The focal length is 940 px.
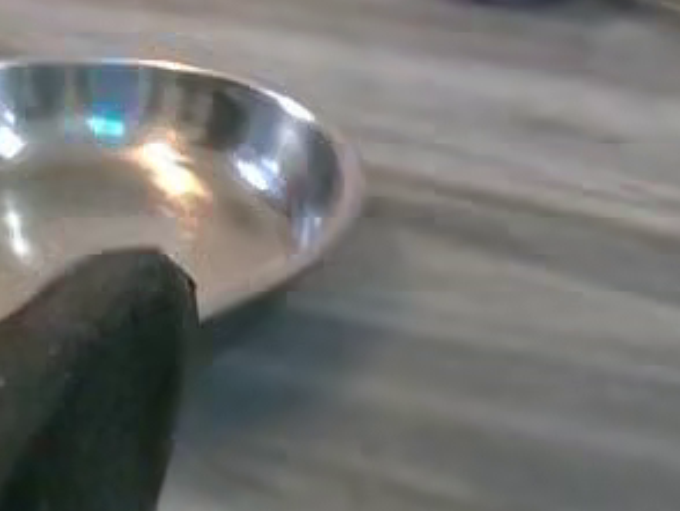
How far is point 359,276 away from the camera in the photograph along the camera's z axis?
0.268 m

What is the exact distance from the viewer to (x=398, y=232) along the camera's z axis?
289mm

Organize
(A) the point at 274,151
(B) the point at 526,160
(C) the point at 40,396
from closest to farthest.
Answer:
(C) the point at 40,396
(A) the point at 274,151
(B) the point at 526,160

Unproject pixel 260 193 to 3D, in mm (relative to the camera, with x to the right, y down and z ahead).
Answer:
(-23, -18, 276)

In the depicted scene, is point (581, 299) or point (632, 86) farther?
point (632, 86)

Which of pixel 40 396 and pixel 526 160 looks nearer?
pixel 40 396

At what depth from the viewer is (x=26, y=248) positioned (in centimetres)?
26.9

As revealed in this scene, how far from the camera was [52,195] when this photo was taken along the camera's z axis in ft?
0.942

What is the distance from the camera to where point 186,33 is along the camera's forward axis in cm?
43.8

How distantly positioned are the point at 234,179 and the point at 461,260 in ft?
0.235

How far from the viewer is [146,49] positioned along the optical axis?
1.372 ft

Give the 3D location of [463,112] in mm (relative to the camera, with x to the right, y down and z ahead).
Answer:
(50, -58, 374)

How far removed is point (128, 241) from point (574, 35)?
28.5 cm

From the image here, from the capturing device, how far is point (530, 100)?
0.388m

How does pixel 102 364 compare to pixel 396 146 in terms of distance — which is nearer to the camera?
pixel 102 364

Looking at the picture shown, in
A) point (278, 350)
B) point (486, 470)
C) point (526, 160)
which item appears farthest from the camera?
point (526, 160)

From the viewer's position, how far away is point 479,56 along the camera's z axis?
431mm

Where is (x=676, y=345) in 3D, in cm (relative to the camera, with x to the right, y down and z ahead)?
(9.1, 2.4, 24.7)

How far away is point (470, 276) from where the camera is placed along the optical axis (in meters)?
0.271

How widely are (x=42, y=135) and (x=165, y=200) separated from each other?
0.159 ft

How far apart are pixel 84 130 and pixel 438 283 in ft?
0.402

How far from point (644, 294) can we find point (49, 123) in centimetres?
19.0

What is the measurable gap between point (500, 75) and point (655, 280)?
0.544 feet
